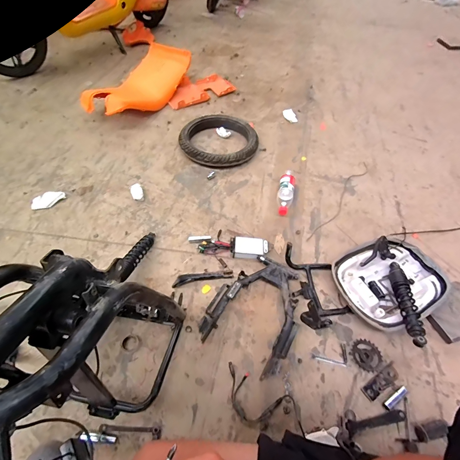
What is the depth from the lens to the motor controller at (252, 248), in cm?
94.6
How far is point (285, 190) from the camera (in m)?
1.08
